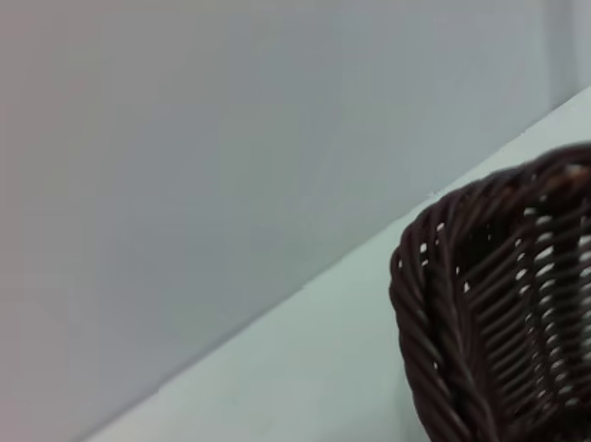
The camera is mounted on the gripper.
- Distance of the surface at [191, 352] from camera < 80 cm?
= Yep
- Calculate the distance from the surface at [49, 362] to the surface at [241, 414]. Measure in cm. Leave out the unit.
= 10
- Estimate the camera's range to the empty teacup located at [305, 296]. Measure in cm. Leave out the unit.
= No empty teacup visible
